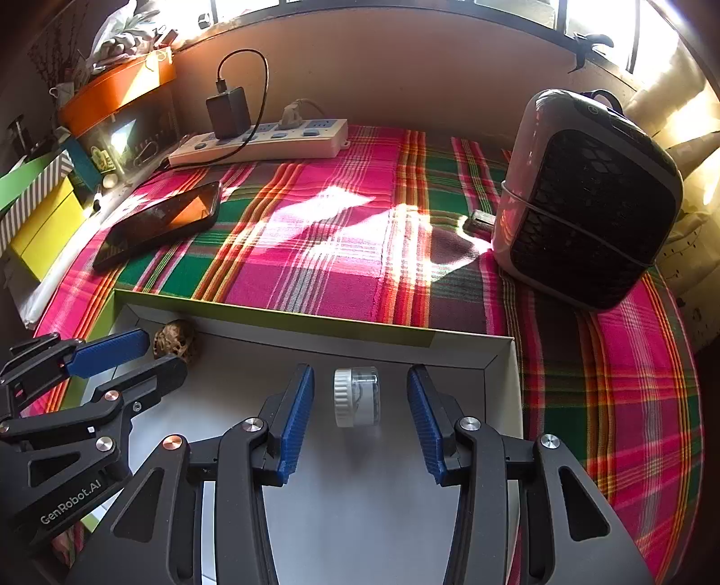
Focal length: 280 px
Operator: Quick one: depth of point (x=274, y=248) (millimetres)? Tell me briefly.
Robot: Looks like 193 millimetres.
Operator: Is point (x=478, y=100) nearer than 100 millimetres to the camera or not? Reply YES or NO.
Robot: NO
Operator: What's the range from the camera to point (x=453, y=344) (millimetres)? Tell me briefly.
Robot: Depth: 117 millimetres.
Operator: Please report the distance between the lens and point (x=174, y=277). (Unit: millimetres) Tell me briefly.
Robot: 182 millimetres, roughly.
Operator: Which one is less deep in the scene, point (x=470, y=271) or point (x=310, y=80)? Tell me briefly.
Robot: Point (x=470, y=271), by the look of it.
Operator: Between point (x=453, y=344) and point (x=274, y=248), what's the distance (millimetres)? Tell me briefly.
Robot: Straight line: 141 millimetres.
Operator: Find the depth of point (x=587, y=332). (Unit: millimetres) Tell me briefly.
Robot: 146 millimetres from the camera.
